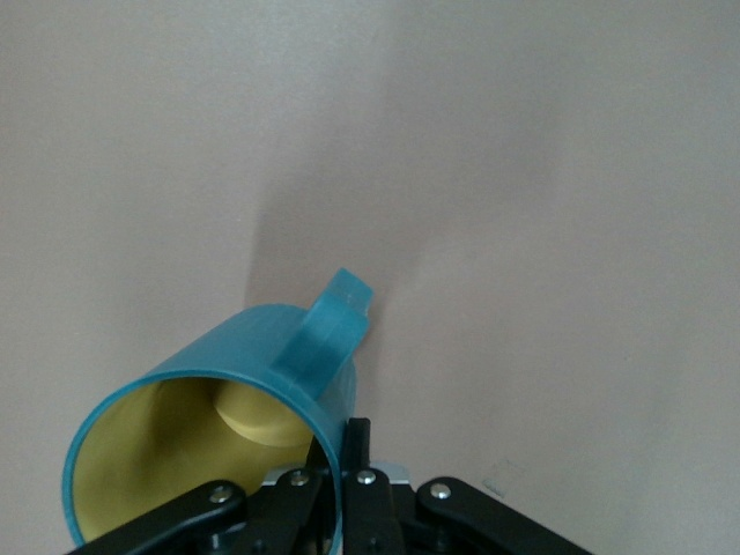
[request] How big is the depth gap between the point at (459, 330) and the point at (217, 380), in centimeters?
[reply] 5.4
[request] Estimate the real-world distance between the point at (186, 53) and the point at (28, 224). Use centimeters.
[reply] 12.7
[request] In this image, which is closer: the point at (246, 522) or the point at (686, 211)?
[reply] point at (246, 522)
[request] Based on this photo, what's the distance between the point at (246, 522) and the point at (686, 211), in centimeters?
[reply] 28.5
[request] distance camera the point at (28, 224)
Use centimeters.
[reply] 24.3
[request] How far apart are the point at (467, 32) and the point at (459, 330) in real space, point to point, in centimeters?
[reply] 16.5
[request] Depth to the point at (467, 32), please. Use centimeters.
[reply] 23.6
